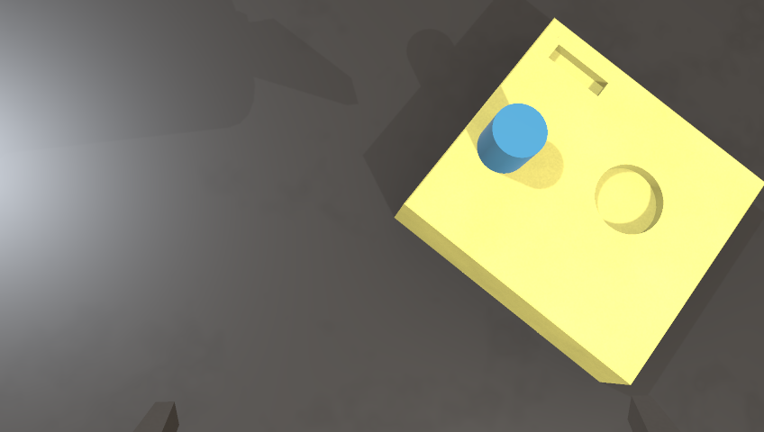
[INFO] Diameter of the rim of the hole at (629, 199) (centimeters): 2.7
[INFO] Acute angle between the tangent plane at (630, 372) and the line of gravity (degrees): 90
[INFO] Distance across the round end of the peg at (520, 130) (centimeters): 2.0
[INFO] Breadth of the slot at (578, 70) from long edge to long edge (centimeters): 0.7
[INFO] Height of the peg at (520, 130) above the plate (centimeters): 2.2
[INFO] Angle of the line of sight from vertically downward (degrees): 13
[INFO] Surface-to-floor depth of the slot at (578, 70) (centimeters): 0.5
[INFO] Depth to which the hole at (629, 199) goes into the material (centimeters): 0.6
